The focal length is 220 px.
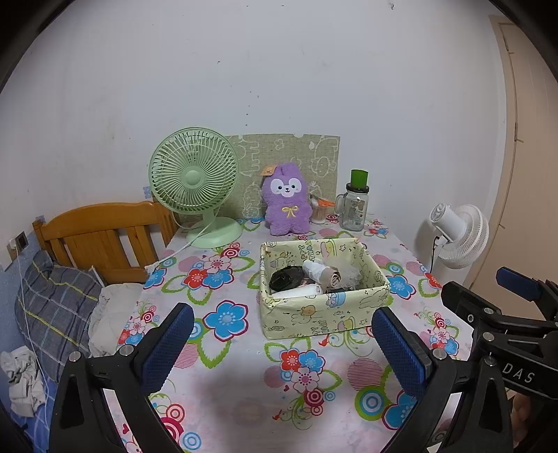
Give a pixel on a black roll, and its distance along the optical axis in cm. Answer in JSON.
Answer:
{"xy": [287, 278], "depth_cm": 31.9}

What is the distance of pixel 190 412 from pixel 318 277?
11.36 inches

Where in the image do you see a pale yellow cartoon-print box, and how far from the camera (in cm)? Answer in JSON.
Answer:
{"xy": [310, 314], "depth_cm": 29.0}

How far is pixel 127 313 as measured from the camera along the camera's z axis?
447mm

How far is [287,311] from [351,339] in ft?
0.449

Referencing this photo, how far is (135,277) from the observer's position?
0.774 m

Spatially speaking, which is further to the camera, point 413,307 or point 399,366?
point 413,307

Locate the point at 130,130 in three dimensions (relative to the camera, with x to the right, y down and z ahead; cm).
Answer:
(-51.2, -38.3, 51.7)

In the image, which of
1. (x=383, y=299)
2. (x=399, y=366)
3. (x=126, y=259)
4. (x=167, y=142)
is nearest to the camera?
(x=399, y=366)

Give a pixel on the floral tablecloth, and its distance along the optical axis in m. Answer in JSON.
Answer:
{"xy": [244, 383], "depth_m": 0.259}

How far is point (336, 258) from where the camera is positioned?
0.429m

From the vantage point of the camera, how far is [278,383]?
0.858 feet

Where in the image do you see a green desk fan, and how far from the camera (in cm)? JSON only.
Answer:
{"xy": [195, 181], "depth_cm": 43.4}

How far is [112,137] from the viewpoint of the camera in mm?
509

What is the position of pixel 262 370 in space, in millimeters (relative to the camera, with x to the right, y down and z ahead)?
(-28, 189, 281)

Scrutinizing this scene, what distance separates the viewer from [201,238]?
583 mm

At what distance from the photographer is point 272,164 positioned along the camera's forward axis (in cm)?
65.9

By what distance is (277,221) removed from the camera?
61.0 centimetres

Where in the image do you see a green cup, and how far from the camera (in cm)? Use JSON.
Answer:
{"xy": [359, 179], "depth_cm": 57.8}

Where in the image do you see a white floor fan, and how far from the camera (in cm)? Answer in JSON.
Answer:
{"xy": [459, 233], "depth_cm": 63.8}

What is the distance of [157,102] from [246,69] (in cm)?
30.3

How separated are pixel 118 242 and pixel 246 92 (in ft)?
2.434

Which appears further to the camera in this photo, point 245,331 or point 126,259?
point 126,259
